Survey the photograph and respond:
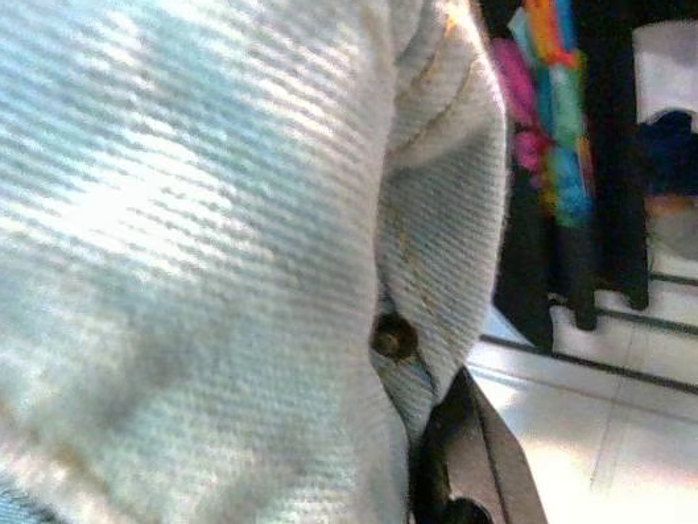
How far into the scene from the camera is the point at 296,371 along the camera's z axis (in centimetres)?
6.1

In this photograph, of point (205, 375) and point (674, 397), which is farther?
point (674, 397)

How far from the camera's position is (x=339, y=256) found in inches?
2.39

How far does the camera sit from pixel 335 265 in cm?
6.0

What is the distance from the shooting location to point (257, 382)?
0.061m

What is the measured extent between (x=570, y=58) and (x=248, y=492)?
577 mm

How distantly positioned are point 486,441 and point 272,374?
1.24 inches

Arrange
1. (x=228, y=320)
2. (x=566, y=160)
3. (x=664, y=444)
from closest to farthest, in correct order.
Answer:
(x=228, y=320) < (x=566, y=160) < (x=664, y=444)

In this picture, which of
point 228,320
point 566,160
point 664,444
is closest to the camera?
point 228,320

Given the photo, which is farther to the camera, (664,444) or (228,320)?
(664,444)

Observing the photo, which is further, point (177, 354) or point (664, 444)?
point (664, 444)

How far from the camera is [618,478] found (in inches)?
31.59

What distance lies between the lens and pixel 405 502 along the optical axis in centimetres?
7.0

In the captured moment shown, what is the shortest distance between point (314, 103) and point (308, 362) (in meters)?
0.029

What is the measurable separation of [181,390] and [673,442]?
37.09 inches

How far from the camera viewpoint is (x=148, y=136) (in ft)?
0.179

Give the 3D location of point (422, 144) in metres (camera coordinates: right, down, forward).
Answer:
(0.010, -0.015, 0.070)

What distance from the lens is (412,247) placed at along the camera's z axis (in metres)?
0.074

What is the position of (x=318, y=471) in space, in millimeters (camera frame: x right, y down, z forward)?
(-4, 27, 68)

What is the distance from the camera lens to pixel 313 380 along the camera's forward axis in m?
0.061

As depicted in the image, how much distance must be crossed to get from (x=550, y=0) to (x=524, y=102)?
98 mm

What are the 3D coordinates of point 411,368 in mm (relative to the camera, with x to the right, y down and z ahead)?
(8, 15, 74)
